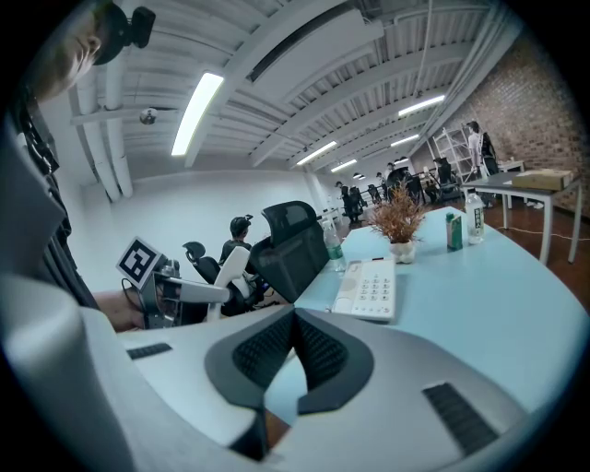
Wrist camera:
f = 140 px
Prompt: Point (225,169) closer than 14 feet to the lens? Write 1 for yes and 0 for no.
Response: 1

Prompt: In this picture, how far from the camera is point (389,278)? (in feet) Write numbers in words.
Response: One foot.

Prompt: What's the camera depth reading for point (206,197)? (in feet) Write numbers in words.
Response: Seven feet.

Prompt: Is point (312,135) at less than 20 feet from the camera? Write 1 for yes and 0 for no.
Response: 1

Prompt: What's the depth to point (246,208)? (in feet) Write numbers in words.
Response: Nine feet.

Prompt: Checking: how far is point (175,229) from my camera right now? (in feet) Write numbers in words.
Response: Six feet.

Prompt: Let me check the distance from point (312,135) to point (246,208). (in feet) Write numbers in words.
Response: Eight feet.

